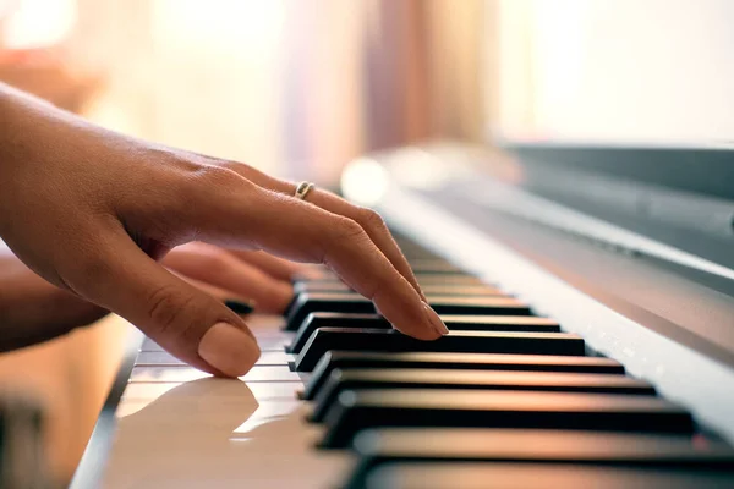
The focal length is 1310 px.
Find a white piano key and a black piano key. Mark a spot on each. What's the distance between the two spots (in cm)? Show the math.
White piano key: pixel (253, 386), depth ~ 38.0 cm
Black piano key: pixel (497, 411), depth ~ 33.0 cm
Difference in the image plane ~ 6.6 cm
Depth difference = 38.0 - 33.0 = 5.0 cm
Straight-line distance = sqrt(difference in the image plane**2 + depth difference**2) = sqrt(6.6**2 + 5.0**2) = 8.3 cm
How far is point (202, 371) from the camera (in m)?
0.392
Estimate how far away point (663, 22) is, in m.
0.532
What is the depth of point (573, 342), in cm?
39.8
